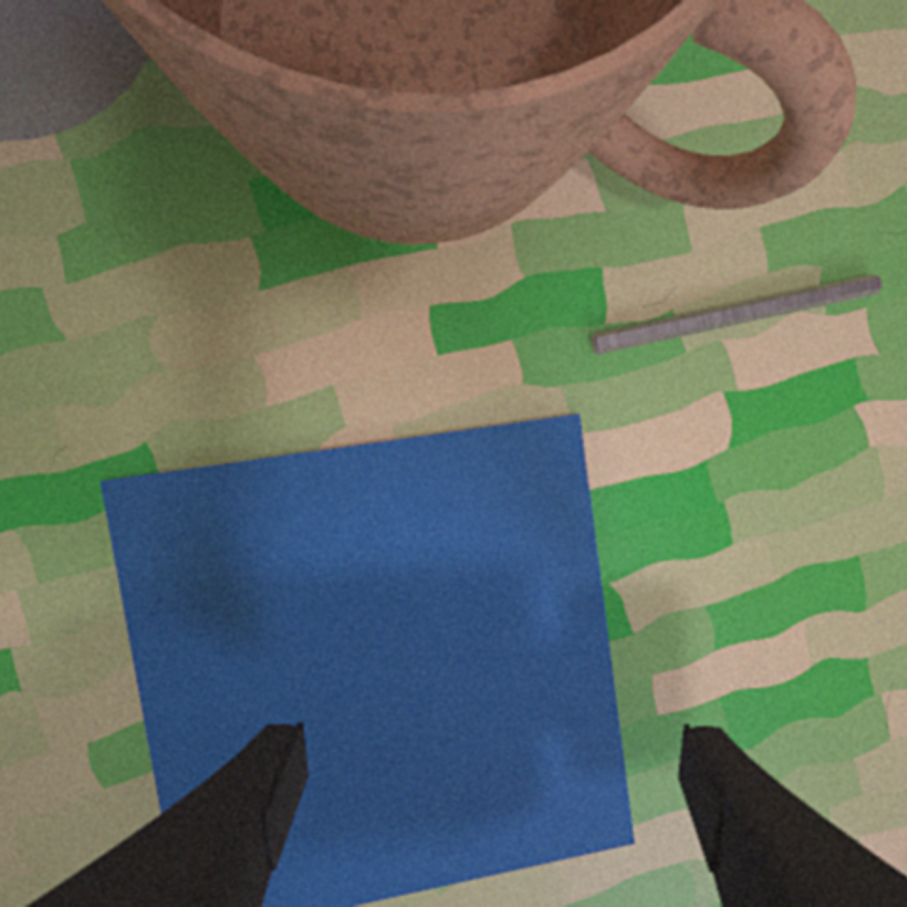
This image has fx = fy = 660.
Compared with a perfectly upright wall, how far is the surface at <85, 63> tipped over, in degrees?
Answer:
0
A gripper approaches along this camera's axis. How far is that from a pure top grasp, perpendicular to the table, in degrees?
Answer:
5
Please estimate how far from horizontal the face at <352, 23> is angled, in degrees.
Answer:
0
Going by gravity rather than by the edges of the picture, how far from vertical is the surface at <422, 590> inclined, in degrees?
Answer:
90
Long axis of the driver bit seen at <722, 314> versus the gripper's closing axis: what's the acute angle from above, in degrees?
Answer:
13
